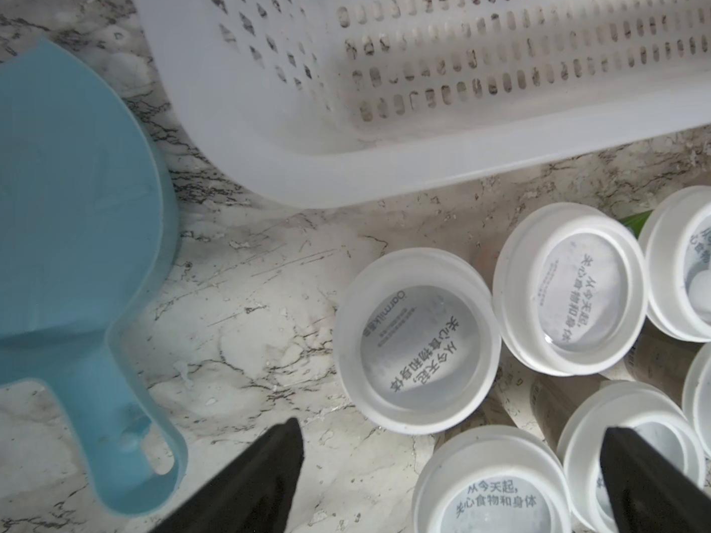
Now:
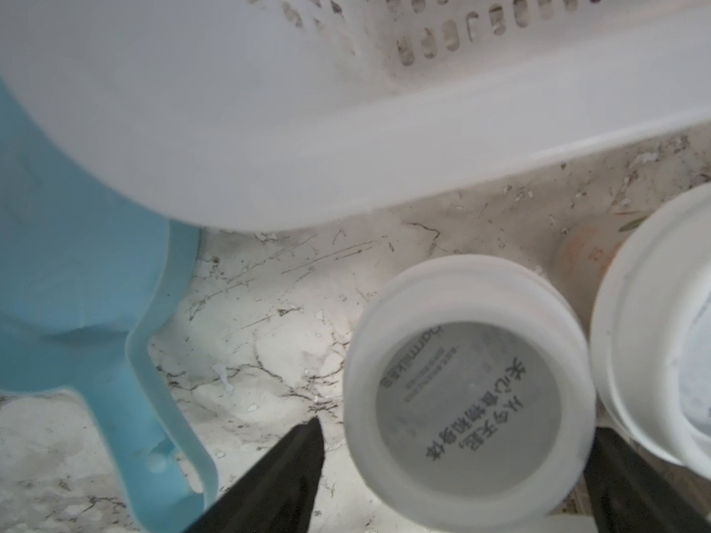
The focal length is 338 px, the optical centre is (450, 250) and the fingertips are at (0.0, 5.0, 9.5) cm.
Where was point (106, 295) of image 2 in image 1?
[70, 297]
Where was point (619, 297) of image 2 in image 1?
[505, 270]
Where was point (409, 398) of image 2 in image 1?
[381, 344]
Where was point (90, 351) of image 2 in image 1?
[49, 349]
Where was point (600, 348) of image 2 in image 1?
[499, 302]
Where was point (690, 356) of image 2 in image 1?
[547, 302]
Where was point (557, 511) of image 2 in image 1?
[475, 423]
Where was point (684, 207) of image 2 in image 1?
[538, 216]
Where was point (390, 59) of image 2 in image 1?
[354, 115]
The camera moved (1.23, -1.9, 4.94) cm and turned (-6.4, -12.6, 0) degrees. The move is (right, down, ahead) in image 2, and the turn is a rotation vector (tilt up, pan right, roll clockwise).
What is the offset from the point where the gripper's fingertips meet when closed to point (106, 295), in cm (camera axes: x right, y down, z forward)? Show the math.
Same point in image 1: (70, 297)
Lens distortion: small
Corrected for the turn = (70, 297) rotated by (6.4, 12.6, 0) degrees = (209, 254)
Disparity in x = 209 − 106 = 103 px
Pixels from centre = 209 − 450 = -241 px
Depth = (focal length × move right − pixels from centre × move ahead) ÷ disparity = (338 × 1.23 − (-241) × 4.94) ÷ 103 = (415.74 − (-1190.54)) ÷ 103 = 1606.28 ÷ 103 = 15.6 cm
Right of the camera ≈ -15.9 cm
Down from the camera ≈ 1.9 cm
Offset = (right, down, depth) − fingertips = (-15.9, 1.9, 15.6) − (0.0, 5.0, 9.5) = (-15.9, -3.1, 6.1) cm
Would closing now pinch that exact spot? no
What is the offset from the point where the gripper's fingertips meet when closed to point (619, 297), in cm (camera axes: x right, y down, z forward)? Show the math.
Same point in image 1: (505, 270)
Lens distortion: small
Corrected for the turn = (505, 270) rotated by (6.4, 12.6, 0) degrees = (586, 232)
Disparity in y = 232 − 297 = -65 px
Pixels from centre = 232 − 250 = -18 px
Depth = (focal length × move down − pixels from centre × move ahead) ÷ disparity = (338 × (-1.9) − (-18) × 4.94) ÷ (-65) = (-642.2 − (-88.92)) ÷ (-65) = -553.28 ÷ (-65) = 8.5 cm
Right of the camera = (x − centre x) × depth ÷ focal length = (619 − 450) × 8.5 ÷ 338 = 4.2 cm
Down from the camera = (y − centre y) × depth ÷ focal length = (297 − 250) × 8.5 ÷ 338 = 1.2 cm
Offset = (right, down, depth) − fingertips = (4.2, 1.2, 8.5) − (0.0, 5.0, 9.5) = (4.2, -3.8, -1.0) cm
Would closing now pinch that exact spot? no
